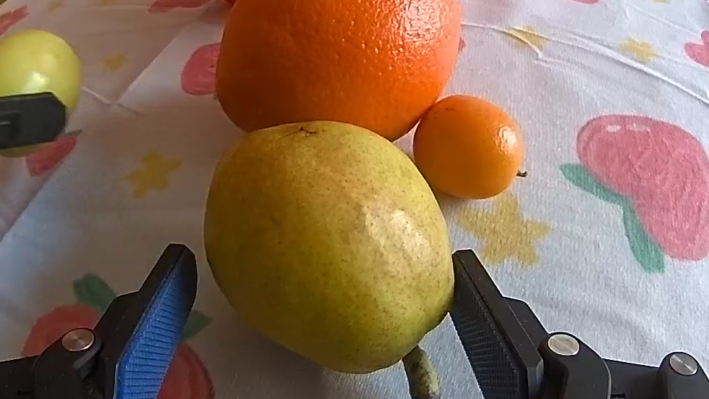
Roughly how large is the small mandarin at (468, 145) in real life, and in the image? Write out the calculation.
Real size: about 3.4 cm
Opposite edges: (455, 196), (481, 99)
Apparent size = sqrt((481 - 455)^2 + (196 - 99)^2) = 100 px
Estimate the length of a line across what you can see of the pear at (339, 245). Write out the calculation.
Real size: about 6.1 cm
Opposite edges: (209, 192), (452, 292)
Apparent size = sqrt((452 - 209)^2 + (292 - 192)^2) = 263 px
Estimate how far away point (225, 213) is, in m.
0.10
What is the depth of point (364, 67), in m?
0.13
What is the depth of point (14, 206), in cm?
17.8
